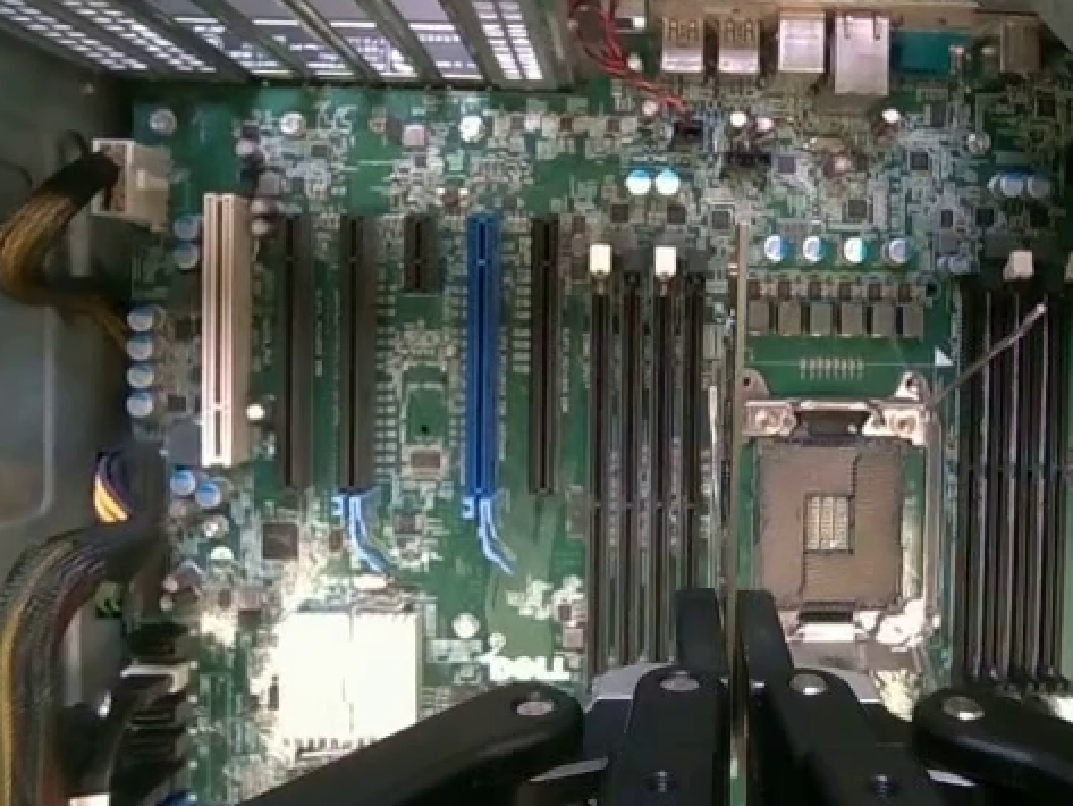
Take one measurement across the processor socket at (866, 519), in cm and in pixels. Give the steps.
True span ≈ 6.1 cm
Edges: (754, 519), (931, 519)
Apparent span = 931 − 754 = 177 px
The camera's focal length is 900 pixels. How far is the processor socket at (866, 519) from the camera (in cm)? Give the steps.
Depth = focal length × true span ÷ apparent span = 900 × 6.1 ÷ 177 = 31.0 cm
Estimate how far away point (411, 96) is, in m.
0.295
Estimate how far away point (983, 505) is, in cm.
30.5
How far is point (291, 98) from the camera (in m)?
0.293
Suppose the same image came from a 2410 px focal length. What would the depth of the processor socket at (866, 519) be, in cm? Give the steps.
Depth = focal length × true span ÷ apparent span = 2410 × 6.1 ÷ 177 = 83.1 cm
